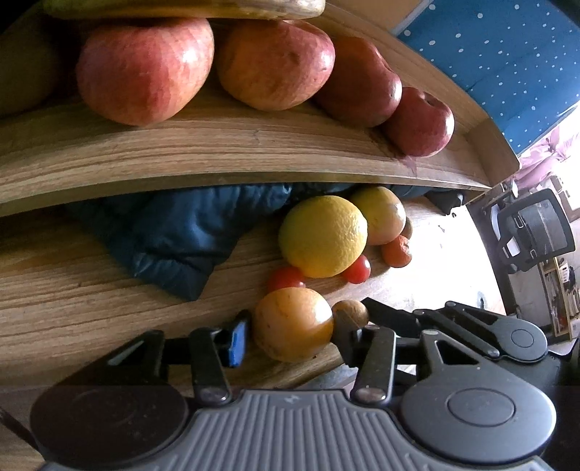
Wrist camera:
(1) I need the width of the yellow lemon at (323, 233). Measure in centimeters. Number only.
Solution: 5.4
(2) Compute the norm of the vector from the yellow lemon at (323, 233) to the orange at (395, 252). Measure in centimeters. Number only.
Solution: 10.1
(3) Which one is more in the foreground, the orange at (395, 252) or the yellow lemon at (323, 233)?
Solution: yellow lemon
